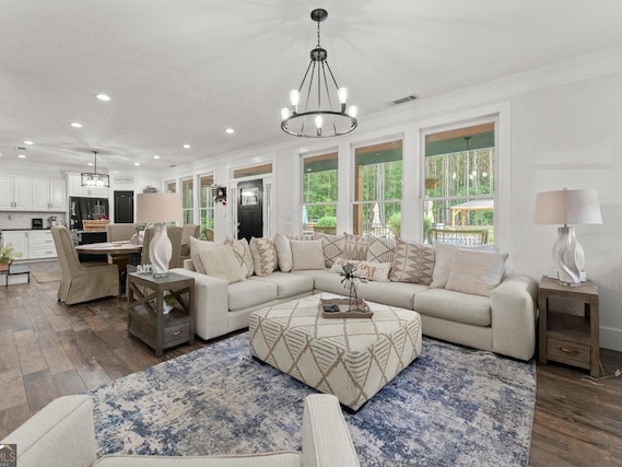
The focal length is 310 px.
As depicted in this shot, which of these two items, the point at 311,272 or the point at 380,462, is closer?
the point at 380,462

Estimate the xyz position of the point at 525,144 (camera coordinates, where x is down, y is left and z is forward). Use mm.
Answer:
(-933, -2249, 3379)

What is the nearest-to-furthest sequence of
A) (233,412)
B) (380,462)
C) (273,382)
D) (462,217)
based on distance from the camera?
1. (380,462)
2. (233,412)
3. (273,382)
4. (462,217)

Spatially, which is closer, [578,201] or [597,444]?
[597,444]

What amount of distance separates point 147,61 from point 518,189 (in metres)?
4.00

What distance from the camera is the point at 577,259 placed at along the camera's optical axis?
2.73 m

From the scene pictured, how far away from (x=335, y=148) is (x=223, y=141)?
2.27 metres

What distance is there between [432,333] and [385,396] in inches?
46.4

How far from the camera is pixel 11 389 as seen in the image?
6.64ft

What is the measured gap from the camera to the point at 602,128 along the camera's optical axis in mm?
2978

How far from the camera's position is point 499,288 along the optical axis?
9.09 ft

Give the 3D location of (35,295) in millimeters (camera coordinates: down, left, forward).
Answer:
(927, 4102, 4433)

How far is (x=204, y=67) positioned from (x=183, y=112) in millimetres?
1460

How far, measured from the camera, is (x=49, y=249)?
7.93 m

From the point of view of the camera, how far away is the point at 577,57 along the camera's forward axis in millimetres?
3014

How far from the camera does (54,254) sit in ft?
26.7

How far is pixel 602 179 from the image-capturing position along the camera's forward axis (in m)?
2.98

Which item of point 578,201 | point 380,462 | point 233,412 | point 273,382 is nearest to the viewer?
point 380,462

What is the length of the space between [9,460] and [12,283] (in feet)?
20.6

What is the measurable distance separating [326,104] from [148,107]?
7.85ft

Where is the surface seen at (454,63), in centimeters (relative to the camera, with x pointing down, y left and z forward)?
(-165, -139, 309)

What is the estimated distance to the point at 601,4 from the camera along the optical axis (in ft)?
7.46
